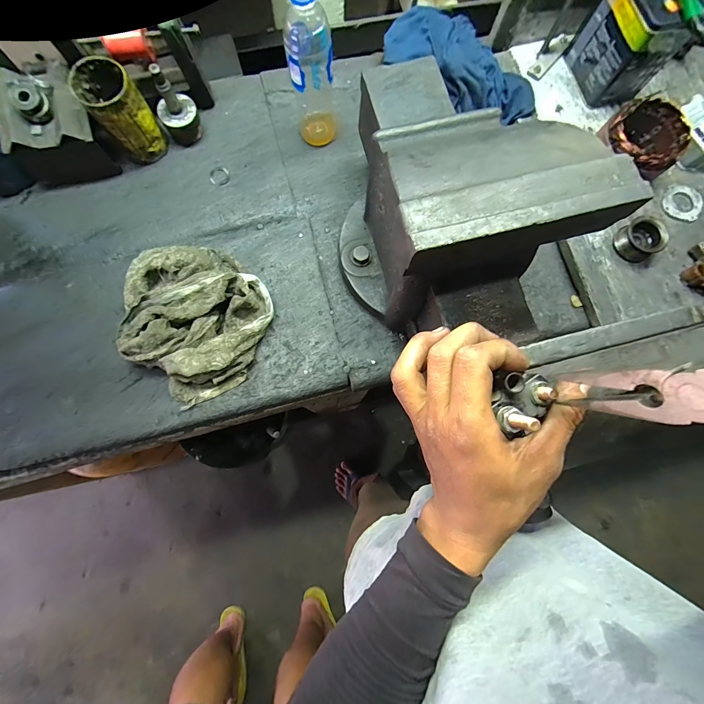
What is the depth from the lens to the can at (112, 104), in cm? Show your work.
Edge pixels: (82, 57), (155, 162)
Real size parallel to the image plane ≈ 19.0 cm
Apparent size = √((155 - 82)² + (162 - 57)²) = 128 px
Focal length ≈ 330 px
Distance = focal length × real size / apparent size = 330 × 19.0 / 128 = 49.0 cm
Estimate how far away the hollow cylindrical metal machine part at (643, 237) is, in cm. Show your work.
Edge pixels: (617, 254), (663, 224)
Real size parallel to the image plane ≈ 8.5 cm
Apparent size = √((663 - 617)² + (254 - 224)²) = 55 px
Distance = focal length × real size / apparent size = 330 × 8.5 / 55 = 51.0 cm
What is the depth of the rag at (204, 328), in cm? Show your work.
Edge pixels: (186, 246), (186, 410)
Real size parallel to the image plane ≈ 23.9 cm
Apparent size = 410 - 246 = 164 px
Distance = focal length × real size / apparent size = 330 × 23.9 / 164 = 48.1 cm
